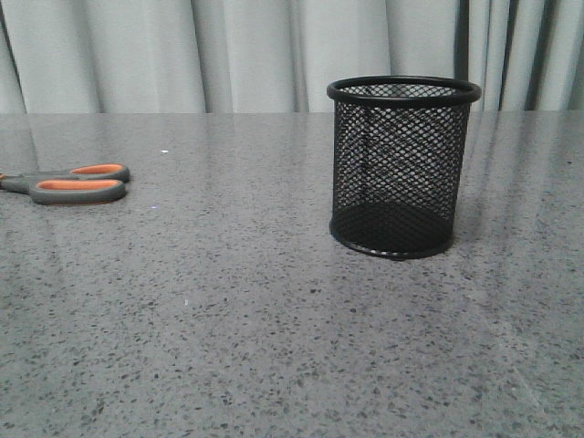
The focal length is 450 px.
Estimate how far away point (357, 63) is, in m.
0.638
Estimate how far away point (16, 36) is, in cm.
62.9
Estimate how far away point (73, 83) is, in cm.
65.0
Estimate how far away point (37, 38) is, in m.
0.628
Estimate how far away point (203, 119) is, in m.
0.680
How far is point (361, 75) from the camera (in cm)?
64.5
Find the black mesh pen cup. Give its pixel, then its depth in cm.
(399, 161), 24.9 cm
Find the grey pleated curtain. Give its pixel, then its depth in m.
(57, 56), 0.637 m
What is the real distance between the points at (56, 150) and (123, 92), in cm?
13.5
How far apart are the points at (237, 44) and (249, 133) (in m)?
0.128
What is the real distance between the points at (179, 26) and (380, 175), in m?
0.488
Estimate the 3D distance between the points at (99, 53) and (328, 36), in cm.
34.9
